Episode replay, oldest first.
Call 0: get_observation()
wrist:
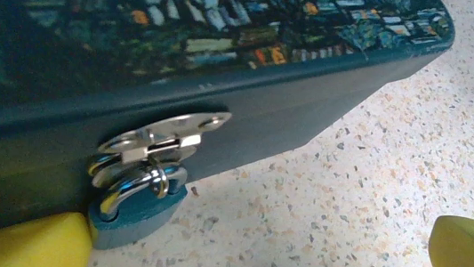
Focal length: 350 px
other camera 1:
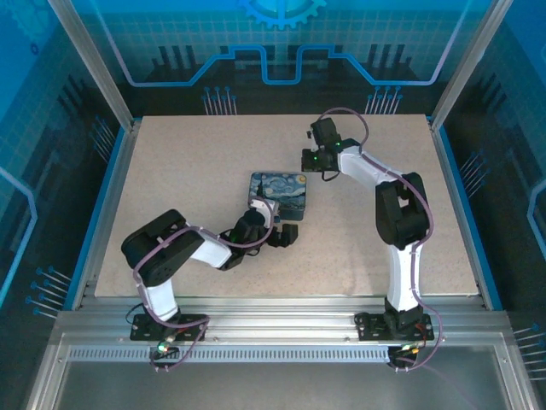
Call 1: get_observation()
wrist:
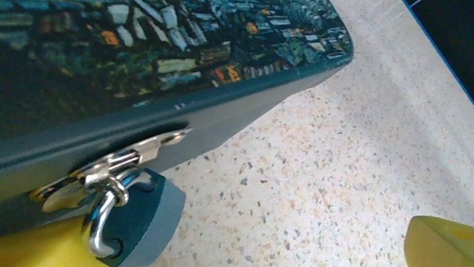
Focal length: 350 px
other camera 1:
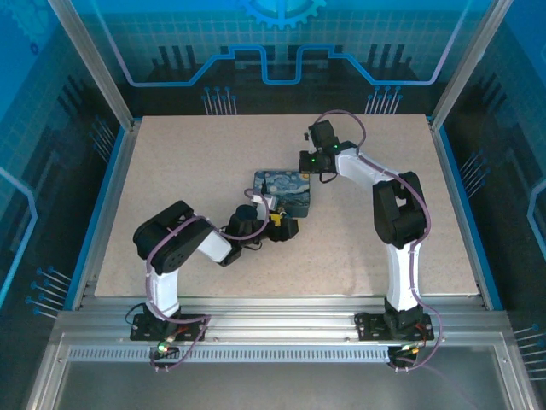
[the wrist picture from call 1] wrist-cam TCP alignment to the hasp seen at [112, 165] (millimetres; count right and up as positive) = -29, 31
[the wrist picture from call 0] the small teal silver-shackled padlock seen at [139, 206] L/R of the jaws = left
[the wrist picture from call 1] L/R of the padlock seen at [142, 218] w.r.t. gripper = left
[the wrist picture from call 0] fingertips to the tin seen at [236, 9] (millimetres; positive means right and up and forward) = -4, 60, -4
